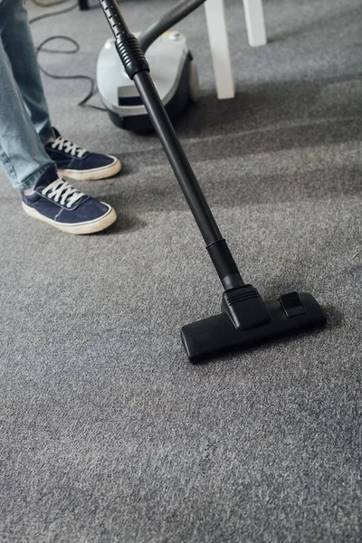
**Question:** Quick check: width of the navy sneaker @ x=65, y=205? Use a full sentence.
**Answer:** The breadth of the navy sneaker @ x=65, y=205 is about 0.10 meters.

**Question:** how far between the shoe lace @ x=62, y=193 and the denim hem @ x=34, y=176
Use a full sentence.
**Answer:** Taking depth into account, the shoe lace @ x=62, y=193 and the denim hem @ x=34, y=176 are 0.08 meters apart.

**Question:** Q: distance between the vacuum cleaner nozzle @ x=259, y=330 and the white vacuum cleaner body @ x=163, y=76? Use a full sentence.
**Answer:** The estimated distance from the white vacuum cleaner body @ x=163, y=76 to the vacuum cleaner nozzle @ x=259, y=330 is 0.96 meters.

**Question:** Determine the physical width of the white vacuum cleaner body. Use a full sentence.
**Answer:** For the white vacuum cleaner body, the width is 0.27 meters.

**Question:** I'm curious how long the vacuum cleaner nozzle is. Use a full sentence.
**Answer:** Based on the photo, the length of the vacuum cleaner nozzle is estimated at 0.28 meters.

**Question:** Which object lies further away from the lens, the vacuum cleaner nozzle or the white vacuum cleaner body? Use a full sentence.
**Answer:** Of the two, the vacuum cleaner nozzle and the white vacuum cleaner body, the farther is the white vacuum cleaner body.

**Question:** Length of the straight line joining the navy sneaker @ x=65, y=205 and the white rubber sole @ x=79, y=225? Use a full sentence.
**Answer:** The real-world distance between the navy sneaker @ x=65, y=205 and the white rubber sole @ x=79, y=225 is approximately 0.07 meters.

